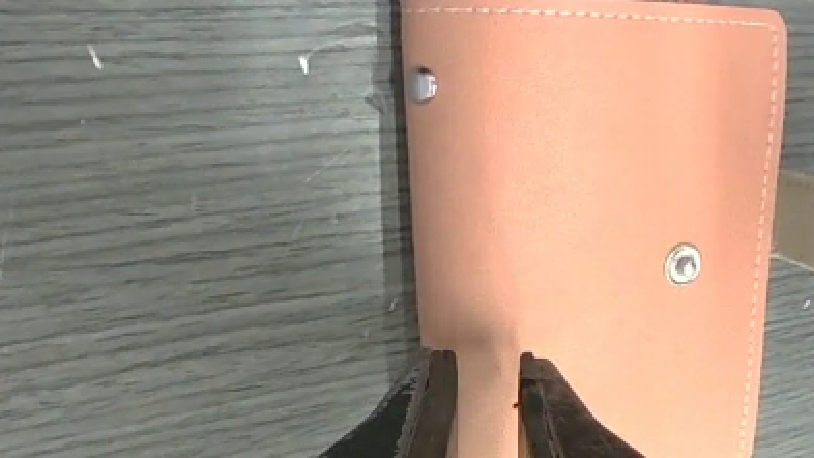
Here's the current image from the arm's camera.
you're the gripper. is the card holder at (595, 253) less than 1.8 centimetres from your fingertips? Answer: no
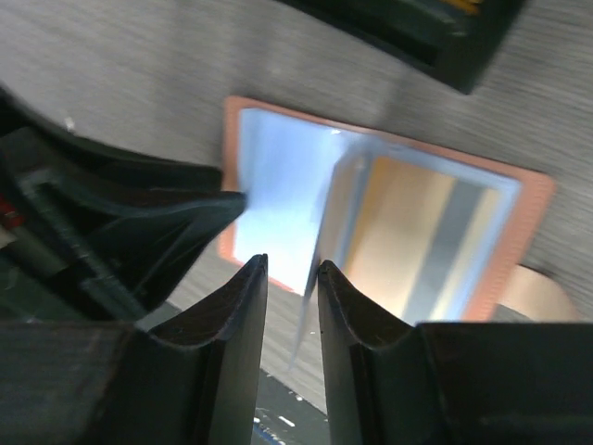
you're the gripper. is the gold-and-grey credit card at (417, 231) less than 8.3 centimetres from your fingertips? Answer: yes
